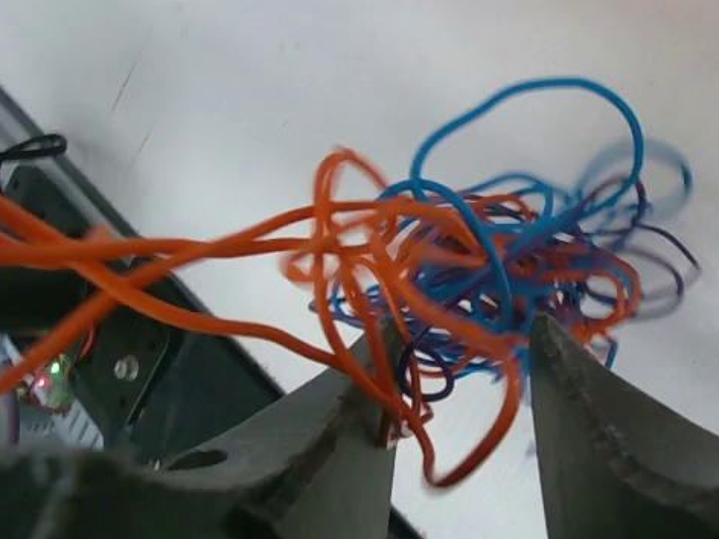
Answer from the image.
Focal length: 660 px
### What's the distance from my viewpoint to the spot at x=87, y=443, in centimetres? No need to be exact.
About 43 centimetres.

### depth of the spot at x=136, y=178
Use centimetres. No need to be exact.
About 42 centimetres.

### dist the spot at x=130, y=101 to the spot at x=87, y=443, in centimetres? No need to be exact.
About 21 centimetres.

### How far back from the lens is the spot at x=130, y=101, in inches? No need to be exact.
About 17 inches.

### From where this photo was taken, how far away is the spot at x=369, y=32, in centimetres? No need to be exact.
About 33 centimetres.

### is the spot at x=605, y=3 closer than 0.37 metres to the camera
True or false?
True.

